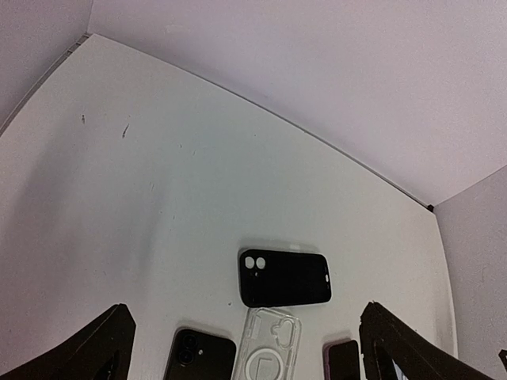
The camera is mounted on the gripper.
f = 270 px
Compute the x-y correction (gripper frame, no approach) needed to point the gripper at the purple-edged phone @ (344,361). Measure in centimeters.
It's 14.7 centimeters right and 29.1 centimeters down in the gripper's frame.
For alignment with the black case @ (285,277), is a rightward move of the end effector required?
Yep.
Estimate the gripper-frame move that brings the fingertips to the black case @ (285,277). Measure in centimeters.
In the gripper's frame, the offset from the fingertips to the black case @ (285,277) is 5.4 centimeters right, 18.0 centimeters down and 20.7 centimeters forward.
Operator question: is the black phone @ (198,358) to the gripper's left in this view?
Yep.
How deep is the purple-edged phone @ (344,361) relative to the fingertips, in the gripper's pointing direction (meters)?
Around 0.123 meters to go.
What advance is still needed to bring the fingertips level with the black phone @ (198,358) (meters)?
Estimated 0.082 meters.
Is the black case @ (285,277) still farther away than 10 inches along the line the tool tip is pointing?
Nope.
